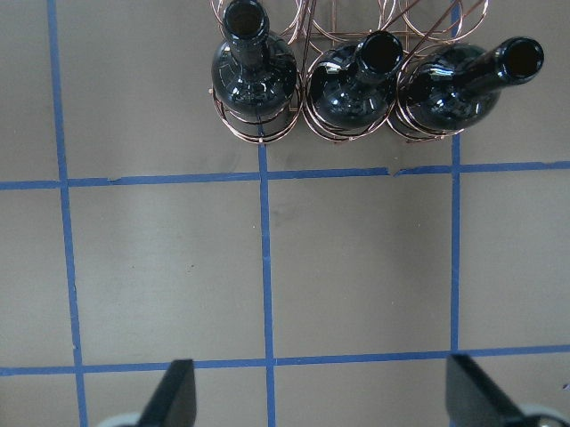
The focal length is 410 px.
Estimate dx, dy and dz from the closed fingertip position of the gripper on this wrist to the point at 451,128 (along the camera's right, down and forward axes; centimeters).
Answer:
(12.6, -13.0, 19.1)

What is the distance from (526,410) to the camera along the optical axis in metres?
0.539

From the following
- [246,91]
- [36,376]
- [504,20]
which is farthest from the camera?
[36,376]

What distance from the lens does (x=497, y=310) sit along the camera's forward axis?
0.525 meters

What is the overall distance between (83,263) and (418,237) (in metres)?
0.420

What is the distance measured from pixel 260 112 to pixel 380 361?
36.2cm

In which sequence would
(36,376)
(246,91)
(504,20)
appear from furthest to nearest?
(36,376)
(504,20)
(246,91)

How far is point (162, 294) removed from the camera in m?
0.518

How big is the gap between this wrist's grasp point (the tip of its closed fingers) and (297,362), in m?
0.393

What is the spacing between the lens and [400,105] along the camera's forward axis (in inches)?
15.46

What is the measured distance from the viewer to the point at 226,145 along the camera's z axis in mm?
501

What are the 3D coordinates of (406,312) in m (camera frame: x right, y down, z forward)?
(0.148, 0.130, 0.524)

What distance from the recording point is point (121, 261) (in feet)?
1.686

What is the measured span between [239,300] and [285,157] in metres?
0.188

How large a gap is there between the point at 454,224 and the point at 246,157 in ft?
0.893

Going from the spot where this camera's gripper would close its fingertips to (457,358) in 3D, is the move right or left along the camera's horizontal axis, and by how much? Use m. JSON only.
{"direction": "right", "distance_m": 0.046}

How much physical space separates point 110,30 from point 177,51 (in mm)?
82

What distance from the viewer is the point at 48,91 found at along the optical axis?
49.3 centimetres

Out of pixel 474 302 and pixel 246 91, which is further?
pixel 474 302

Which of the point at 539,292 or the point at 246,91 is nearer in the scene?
the point at 246,91

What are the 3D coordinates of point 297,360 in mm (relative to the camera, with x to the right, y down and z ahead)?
(8, 193, 529)

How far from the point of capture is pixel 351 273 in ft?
1.701

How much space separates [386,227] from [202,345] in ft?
0.911

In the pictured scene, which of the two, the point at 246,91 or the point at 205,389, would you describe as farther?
the point at 205,389

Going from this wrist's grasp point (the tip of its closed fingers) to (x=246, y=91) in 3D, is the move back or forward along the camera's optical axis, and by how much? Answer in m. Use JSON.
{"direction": "forward", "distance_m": 0.168}

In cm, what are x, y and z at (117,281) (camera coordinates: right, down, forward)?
(-21.7, 8.9, 51.6)

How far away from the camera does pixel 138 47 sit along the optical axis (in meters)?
0.489
